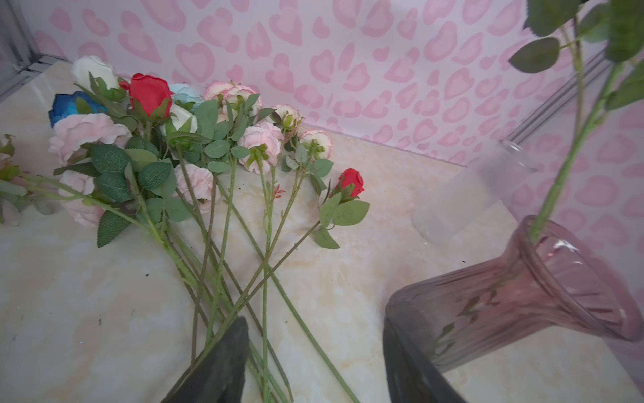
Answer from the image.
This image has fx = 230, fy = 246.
If we keep only the pixel columns to the right of the vase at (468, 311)'s center, is the pale pink flower at (79, 129)'s center kept?
Answer:
no
To get the vase out of the picture by the shortest sideways route, do I slide it right or left?
Answer:
right
Relative to the dark blue bloom, does the gripper go away from or toward it when sliding slightly right in the camera's view?
Answer:
away from
If the camera image were accidentally flipped horizontally once, which side of the gripper would the dark blue bloom be on, right or left?
Answer:
right
If the camera image were accidentally flipped horizontally twice, which side of the gripper would the red rose at (148, 88) be on, right or left?
Answer:
left
